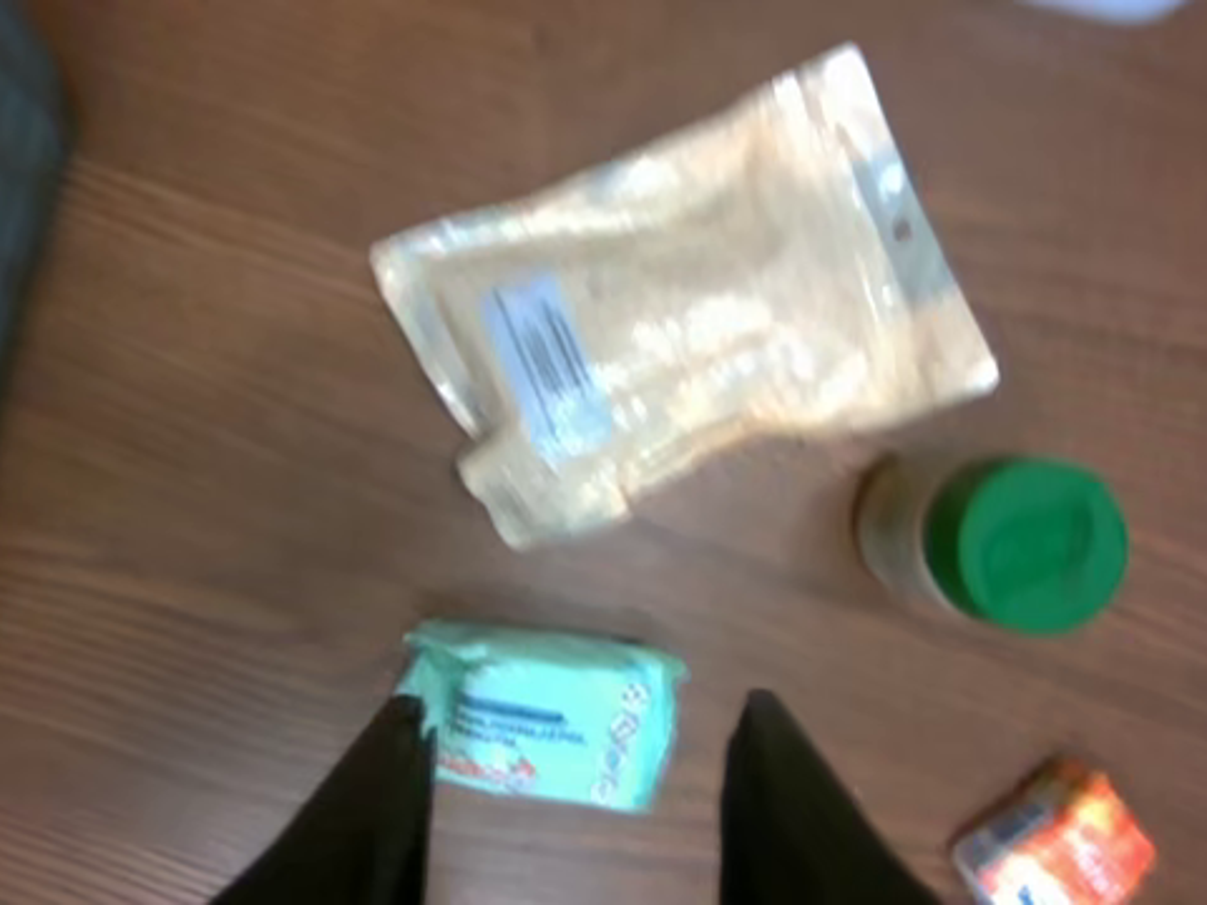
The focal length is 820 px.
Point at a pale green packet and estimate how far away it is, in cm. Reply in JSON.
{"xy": [549, 705], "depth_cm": 34.1}
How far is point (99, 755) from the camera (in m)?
0.358
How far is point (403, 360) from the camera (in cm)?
36.3
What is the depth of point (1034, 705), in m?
0.386
